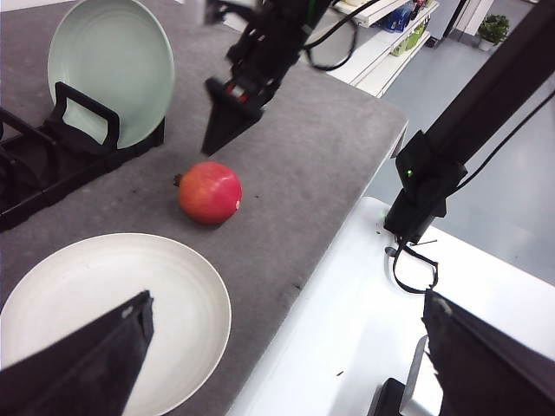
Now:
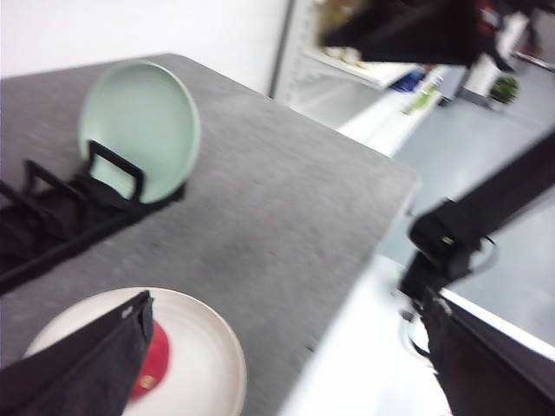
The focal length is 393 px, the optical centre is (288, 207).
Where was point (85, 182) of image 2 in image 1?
[56, 127]
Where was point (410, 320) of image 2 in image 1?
[395, 257]
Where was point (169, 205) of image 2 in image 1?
[148, 151]
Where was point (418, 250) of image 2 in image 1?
[401, 187]
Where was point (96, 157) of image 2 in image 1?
[67, 101]
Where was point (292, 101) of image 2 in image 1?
hidden
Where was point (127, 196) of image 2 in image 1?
[101, 141]
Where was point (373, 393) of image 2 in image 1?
[359, 326]
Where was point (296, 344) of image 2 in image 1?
[283, 283]
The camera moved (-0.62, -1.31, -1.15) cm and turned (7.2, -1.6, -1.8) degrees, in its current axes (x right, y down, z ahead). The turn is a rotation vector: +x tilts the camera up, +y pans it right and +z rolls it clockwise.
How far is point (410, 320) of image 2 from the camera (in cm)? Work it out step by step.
Same point in image 1: (395, 257)
Lens distortion: small
Corrected for the turn = (395, 257) rotated by (-7.2, 1.6, 1.8) degrees = (407, 313)
Disparity in y = 313 − 320 = -7 px, too small to triangulate
Depth by eye ≈ 56.0 cm
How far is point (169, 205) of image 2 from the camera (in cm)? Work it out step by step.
Same point in image 1: (148, 151)
Lens distortion: small
Corrected for the turn = (148, 151) rotated by (-7.2, 1.6, 1.8) degrees = (163, 197)
Disparity in y = 197 − 205 = -8 px, too small to triangulate
Depth by eye ≈ 62.1 cm
